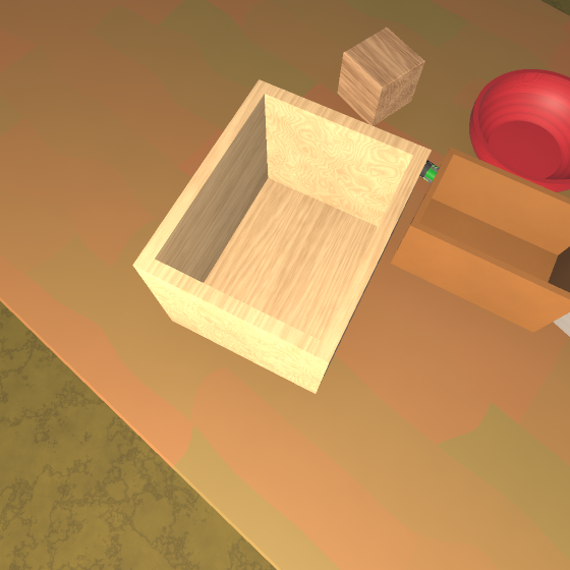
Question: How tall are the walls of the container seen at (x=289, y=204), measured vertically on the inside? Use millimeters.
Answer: About 97 millimetres.

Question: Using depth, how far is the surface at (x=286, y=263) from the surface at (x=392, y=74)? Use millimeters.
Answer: About 178 millimetres.

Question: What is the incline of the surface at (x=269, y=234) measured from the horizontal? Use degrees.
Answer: About 0°.

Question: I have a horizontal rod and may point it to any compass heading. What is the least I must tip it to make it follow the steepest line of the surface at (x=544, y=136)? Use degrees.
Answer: About 0°.

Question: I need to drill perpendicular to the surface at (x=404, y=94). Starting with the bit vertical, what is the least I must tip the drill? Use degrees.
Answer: About 90°.

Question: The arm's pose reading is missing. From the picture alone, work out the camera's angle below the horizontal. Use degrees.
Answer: About 69°.

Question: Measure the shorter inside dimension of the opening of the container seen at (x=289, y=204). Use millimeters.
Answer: About 104 millimetres.

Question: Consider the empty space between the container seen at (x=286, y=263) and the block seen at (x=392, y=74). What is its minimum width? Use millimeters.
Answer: About 86 millimetres.

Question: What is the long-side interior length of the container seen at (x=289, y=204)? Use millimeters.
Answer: About 132 millimetres.

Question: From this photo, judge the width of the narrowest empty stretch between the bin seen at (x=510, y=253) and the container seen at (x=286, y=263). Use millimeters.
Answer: About 8 millimetres.

